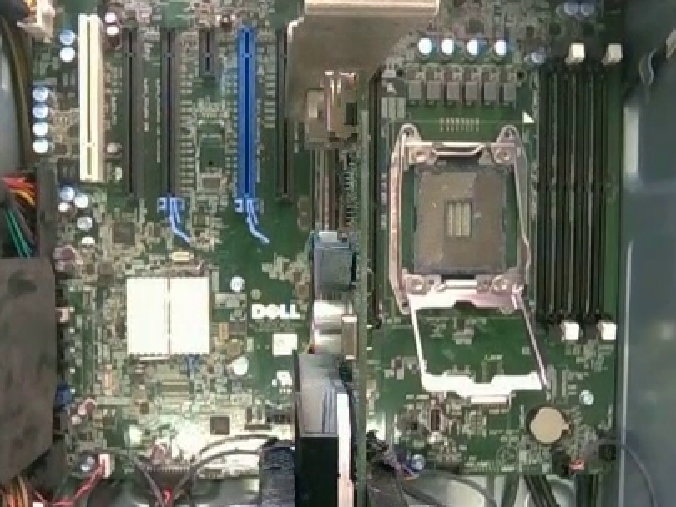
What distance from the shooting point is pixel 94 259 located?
347 millimetres

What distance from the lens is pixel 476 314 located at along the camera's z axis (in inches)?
14.46

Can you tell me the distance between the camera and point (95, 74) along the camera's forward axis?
33.6cm

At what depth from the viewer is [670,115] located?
0.34 metres

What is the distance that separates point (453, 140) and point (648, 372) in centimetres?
15.8

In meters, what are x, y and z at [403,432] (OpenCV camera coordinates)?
(0.036, 0.099, 0.364)

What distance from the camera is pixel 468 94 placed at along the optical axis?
1.187 ft

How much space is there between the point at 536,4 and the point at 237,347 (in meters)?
0.25

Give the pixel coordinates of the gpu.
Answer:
(322, 429)

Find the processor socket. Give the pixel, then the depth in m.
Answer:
(461,217), 0.364 m

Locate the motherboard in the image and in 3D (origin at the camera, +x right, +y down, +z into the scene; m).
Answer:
(179, 309), at (-0.085, 0.030, 0.348)

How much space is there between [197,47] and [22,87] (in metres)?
0.09

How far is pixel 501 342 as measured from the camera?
14.55 inches

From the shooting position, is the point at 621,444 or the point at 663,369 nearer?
the point at 663,369

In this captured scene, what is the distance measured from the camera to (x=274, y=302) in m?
0.36

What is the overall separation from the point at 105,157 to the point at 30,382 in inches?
4.87

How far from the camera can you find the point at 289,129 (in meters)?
0.35

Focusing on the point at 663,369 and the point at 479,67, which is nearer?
the point at 663,369

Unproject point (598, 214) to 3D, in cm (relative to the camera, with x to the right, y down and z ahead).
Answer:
(14.3, -2.1, 37.2)
